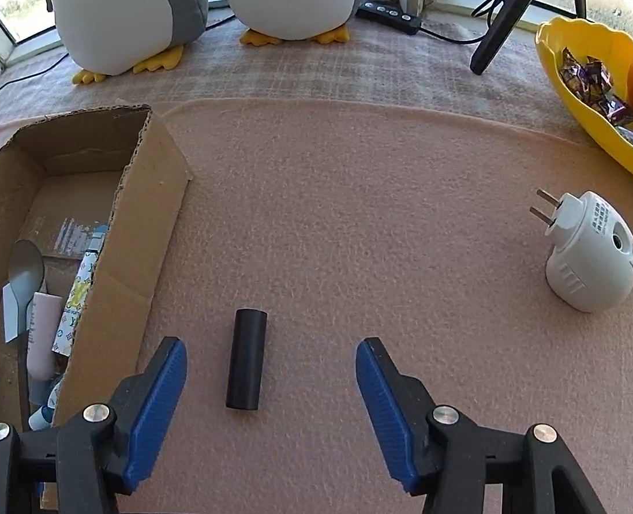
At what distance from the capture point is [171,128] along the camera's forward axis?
25.5cm

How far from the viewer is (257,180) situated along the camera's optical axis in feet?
0.74

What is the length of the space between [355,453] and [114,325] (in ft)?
0.45

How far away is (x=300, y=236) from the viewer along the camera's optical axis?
0.682ft

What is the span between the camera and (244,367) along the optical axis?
0.17 m

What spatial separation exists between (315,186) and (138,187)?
107mm

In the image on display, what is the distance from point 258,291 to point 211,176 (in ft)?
0.30

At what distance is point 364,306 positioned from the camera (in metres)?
0.19

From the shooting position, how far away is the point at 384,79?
0.26 meters

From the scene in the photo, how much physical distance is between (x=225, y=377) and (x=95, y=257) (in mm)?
107

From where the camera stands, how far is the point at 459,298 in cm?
18.6

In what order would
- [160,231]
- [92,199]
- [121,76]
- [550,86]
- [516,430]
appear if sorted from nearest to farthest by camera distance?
[516,430] < [160,231] < [92,199] < [550,86] < [121,76]

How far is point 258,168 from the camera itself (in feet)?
0.76

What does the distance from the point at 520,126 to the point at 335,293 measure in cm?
20.0

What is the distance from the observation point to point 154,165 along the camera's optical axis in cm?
17.9

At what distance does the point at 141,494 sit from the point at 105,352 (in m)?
0.09

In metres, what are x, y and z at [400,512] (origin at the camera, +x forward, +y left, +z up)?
(0.143, -0.047, -0.128)

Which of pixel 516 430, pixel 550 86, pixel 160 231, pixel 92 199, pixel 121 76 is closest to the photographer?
pixel 516 430

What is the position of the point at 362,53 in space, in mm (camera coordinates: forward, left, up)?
(278, -45, 178)

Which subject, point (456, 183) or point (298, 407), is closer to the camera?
point (298, 407)

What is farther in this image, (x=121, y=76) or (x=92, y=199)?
(x=121, y=76)

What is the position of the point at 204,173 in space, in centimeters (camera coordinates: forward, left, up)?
(23.3, 7.7, 5.8)

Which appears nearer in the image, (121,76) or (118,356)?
(118,356)
